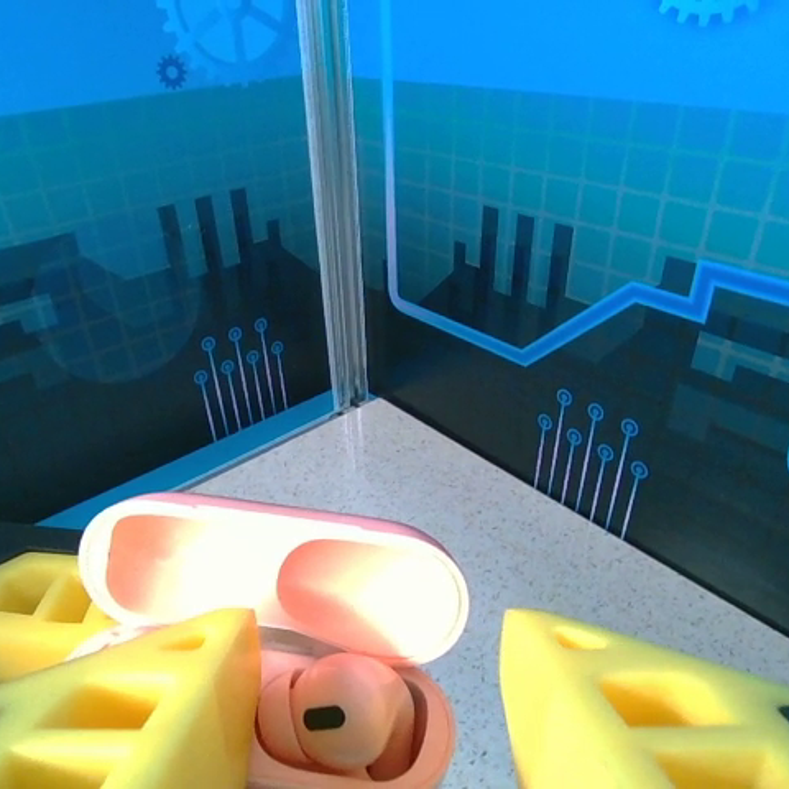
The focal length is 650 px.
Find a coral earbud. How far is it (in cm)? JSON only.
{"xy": [342, 714], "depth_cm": 8.5}
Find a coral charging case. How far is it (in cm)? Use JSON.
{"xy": [331, 582], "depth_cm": 10.0}
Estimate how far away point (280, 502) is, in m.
0.73
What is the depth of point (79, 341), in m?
0.68
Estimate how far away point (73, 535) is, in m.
0.13
